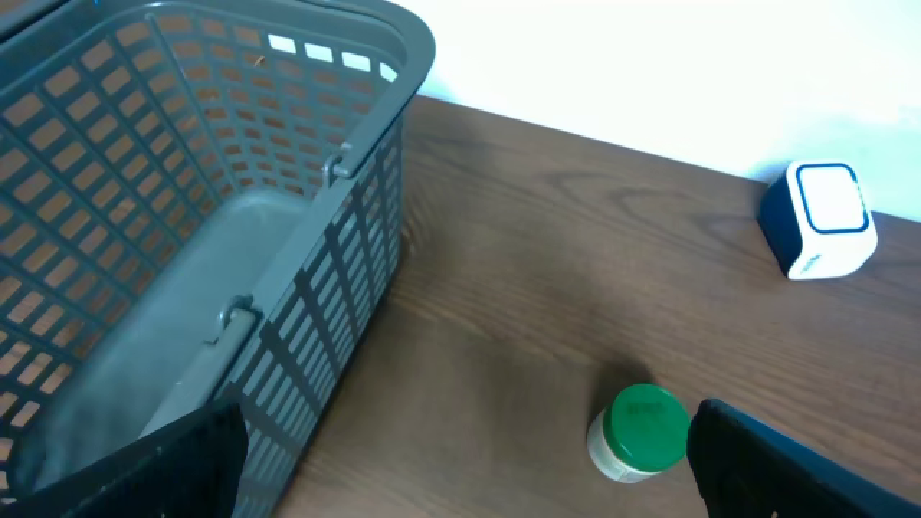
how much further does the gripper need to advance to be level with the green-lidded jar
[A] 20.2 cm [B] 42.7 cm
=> [A]
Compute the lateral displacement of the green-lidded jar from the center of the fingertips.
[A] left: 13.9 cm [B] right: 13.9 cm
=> [B]
